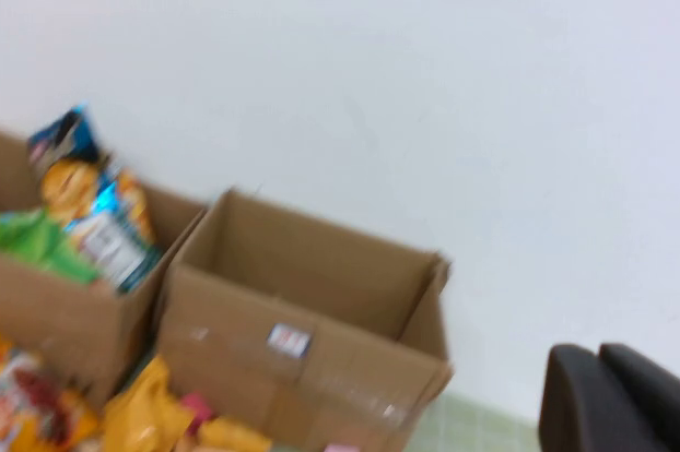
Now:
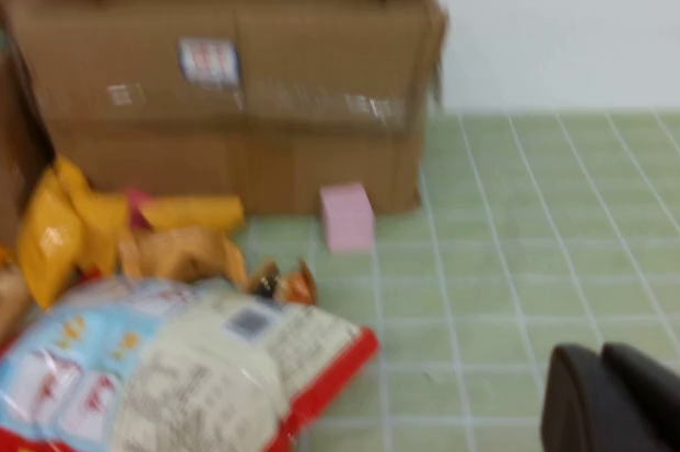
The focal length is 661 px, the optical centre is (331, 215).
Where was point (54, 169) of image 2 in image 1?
[151, 366]
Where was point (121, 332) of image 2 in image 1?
out of view
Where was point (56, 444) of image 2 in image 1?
out of view
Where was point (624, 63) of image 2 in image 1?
hidden
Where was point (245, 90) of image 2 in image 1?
[304, 365]
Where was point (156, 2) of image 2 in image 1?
[260, 252]
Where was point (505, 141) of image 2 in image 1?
[475, 438]
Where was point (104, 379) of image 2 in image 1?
out of view
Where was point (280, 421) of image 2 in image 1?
out of view
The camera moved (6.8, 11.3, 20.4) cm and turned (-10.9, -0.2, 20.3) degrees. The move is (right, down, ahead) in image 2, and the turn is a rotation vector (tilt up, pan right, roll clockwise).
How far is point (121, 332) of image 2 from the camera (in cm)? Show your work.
In image 1: out of view, so can't triangulate
Depth: about 36.9 cm
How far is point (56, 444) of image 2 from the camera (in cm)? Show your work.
In image 1: out of view, so can't triangulate
Depth: about 36.0 cm
